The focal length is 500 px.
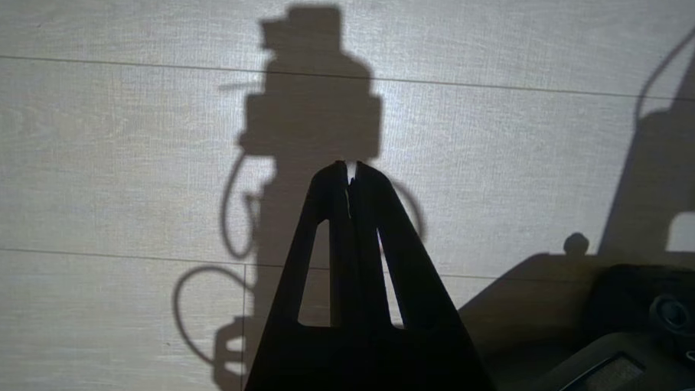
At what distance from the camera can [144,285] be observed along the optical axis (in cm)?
51.5

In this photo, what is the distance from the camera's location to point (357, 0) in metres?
0.47

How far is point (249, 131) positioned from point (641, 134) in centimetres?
38.9

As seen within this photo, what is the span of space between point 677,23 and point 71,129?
1.948ft

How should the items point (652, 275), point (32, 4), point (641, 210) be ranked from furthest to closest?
point (641, 210) > point (652, 275) > point (32, 4)

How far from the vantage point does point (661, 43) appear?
50.3 centimetres

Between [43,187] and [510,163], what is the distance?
47.6 cm

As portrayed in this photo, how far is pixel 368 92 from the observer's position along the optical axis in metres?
0.49

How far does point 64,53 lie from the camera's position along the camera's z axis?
1.503ft

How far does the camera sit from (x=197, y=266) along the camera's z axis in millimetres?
514

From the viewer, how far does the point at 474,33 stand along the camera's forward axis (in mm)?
487

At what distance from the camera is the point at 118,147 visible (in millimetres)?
481

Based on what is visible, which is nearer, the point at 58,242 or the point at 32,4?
the point at 32,4

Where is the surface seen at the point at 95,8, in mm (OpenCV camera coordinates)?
(-238, -177, 452)

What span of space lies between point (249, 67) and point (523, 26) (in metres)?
0.26

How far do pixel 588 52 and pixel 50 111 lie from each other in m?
0.53

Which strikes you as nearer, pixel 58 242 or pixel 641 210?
pixel 58 242

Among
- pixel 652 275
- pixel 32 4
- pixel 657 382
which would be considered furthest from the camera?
pixel 652 275

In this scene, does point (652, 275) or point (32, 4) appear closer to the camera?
point (32, 4)

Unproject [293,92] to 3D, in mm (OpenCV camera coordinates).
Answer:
(-53, -100, 484)

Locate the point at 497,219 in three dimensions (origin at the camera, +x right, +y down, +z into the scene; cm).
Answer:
(15.3, 2.5, 52.9)

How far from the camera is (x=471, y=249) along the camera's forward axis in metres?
0.53

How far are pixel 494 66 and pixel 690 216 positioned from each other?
0.26 metres
